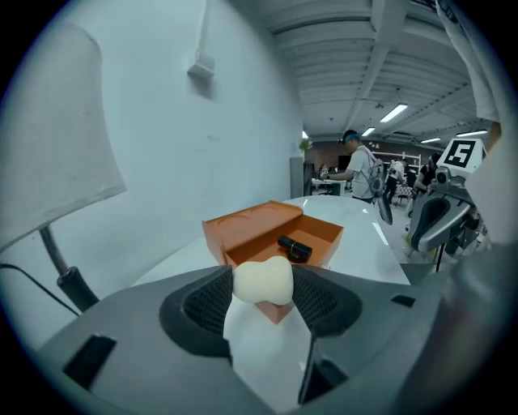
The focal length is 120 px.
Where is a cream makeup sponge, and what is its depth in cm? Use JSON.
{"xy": [264, 281], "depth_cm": 8.8}
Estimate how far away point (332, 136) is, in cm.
389.0
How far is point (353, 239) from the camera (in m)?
0.29
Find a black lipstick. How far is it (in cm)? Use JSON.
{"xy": [295, 245], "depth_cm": 23.8}
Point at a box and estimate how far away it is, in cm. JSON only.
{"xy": [272, 235], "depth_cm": 28.4}
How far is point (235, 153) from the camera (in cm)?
48.8
